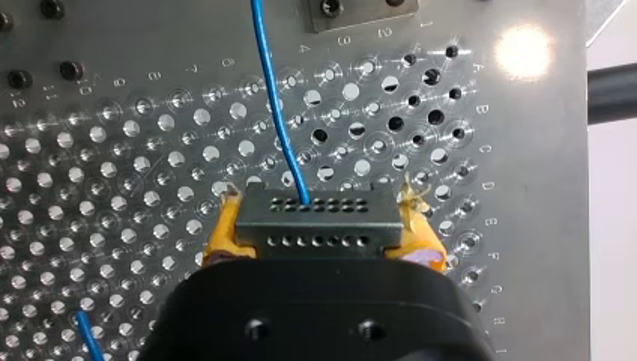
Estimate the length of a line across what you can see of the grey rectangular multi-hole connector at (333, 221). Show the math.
Real span ≈ 4.1 cm
Edge pixels: (238, 221), (400, 221)
Apparent span = 400 - 238 = 162 px
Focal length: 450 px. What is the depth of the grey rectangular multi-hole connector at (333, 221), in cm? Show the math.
Depth = focal length * real span / apparent span = 450 * 4.1 / 162 = 11.4 cm
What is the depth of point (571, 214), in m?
0.236
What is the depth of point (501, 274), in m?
0.249
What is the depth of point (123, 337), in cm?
28.4
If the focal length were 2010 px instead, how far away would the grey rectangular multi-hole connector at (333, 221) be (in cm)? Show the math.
Depth = focal length * real span / apparent span = 2010 * 4.1 / 162 = 50.9 cm
